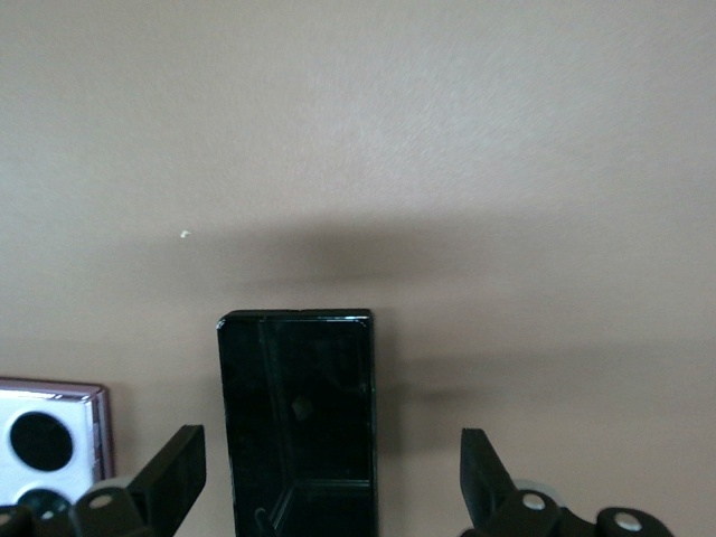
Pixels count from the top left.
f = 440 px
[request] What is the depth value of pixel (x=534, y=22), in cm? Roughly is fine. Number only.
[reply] 17
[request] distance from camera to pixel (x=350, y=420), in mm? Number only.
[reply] 194
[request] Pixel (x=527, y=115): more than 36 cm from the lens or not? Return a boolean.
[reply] False
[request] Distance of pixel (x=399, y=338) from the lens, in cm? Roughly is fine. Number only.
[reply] 20
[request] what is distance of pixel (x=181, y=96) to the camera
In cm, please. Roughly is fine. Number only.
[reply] 19
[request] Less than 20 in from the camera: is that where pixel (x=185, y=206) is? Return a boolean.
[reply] True
